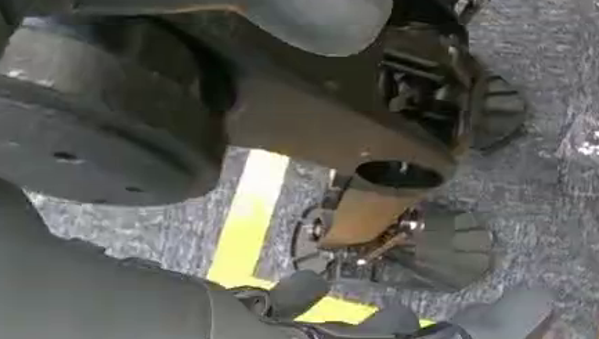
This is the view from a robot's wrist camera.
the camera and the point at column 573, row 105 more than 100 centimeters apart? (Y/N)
N
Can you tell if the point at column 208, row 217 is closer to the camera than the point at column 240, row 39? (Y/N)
N
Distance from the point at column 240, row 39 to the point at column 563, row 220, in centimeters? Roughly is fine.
53 centimeters
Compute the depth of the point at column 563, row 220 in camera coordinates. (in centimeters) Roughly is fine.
63 centimeters
